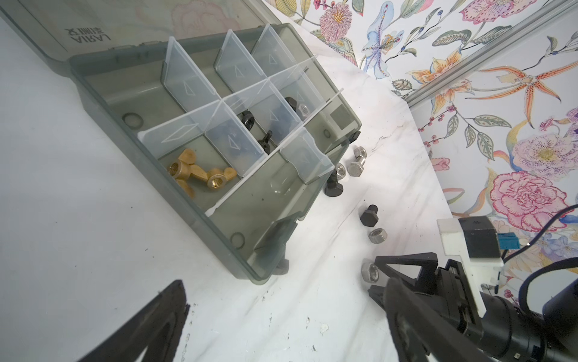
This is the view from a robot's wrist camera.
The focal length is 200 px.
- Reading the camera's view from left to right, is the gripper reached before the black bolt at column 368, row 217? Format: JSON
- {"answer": "yes"}
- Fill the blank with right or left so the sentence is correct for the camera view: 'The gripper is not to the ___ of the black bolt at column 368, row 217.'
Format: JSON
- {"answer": "right"}
